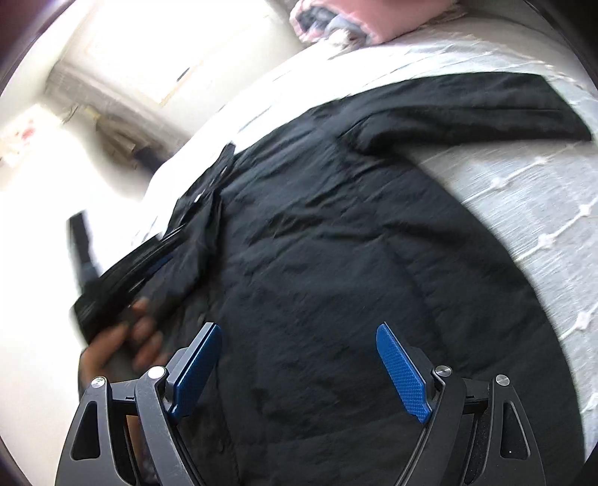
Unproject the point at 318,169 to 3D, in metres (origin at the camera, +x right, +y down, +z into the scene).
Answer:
(0.026, -0.116, 0.274)

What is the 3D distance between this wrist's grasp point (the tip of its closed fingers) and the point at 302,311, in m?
0.071

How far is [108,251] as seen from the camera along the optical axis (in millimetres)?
1333

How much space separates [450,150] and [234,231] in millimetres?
306

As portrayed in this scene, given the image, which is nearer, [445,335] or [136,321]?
[445,335]

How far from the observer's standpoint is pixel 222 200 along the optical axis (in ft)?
1.322

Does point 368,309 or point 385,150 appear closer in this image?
point 368,309

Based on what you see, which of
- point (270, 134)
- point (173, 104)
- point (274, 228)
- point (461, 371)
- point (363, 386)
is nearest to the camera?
point (461, 371)

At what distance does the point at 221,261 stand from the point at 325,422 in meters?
0.248

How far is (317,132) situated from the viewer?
1.031 feet

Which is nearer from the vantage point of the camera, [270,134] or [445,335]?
[445,335]

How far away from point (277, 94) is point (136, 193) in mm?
1765

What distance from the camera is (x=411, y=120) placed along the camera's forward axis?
0.206 metres

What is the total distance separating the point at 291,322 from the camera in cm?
20.2

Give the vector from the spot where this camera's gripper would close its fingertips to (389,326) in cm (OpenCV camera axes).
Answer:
(4.3, -0.5, -2.6)

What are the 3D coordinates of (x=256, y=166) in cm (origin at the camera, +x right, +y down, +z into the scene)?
(-7.4, -17.1, 38.5)

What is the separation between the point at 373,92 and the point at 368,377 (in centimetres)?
38.2

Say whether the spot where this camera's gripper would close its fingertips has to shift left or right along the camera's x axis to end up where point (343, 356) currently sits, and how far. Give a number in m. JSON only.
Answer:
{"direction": "right", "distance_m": 0.032}

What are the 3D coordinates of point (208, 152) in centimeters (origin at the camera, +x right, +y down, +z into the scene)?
(-32.7, -39.6, 72.8)

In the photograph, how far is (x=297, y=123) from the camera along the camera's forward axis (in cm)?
37.4

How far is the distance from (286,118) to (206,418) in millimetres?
601

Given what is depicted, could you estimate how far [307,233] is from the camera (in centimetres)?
23.8

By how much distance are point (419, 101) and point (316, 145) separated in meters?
0.161

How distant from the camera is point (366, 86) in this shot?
361 millimetres

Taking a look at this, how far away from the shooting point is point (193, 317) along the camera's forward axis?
0.983 feet

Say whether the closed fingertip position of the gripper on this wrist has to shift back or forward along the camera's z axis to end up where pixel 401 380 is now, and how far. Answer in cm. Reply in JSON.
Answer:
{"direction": "back", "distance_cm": 5.0}

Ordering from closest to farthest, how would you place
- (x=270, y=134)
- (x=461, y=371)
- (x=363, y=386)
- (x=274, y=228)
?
(x=461, y=371), (x=363, y=386), (x=274, y=228), (x=270, y=134)
